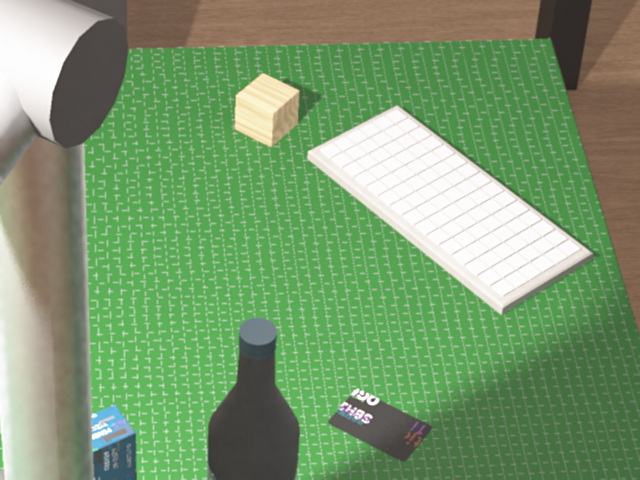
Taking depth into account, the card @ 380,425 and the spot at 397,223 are 0.27 metres apart.
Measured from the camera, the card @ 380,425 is 1.96 metres away.
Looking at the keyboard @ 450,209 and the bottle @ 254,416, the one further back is the keyboard.
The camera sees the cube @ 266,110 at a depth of 2.22 metres.
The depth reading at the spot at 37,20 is 1.26 metres.
